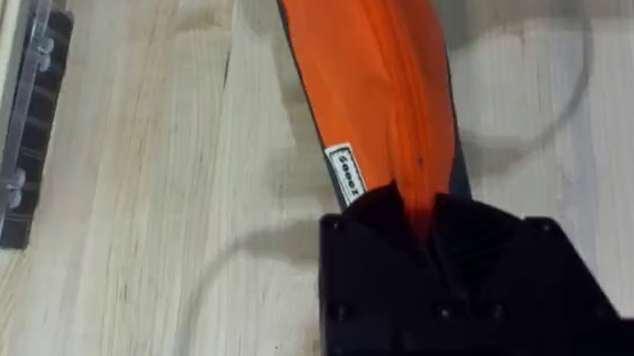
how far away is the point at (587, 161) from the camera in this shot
~26.7 cm
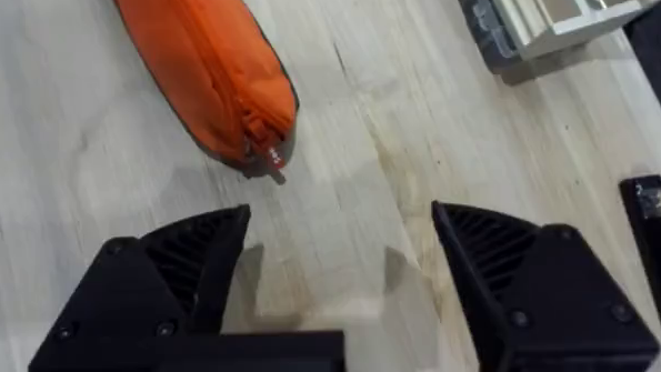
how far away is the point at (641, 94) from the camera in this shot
~41.5 cm
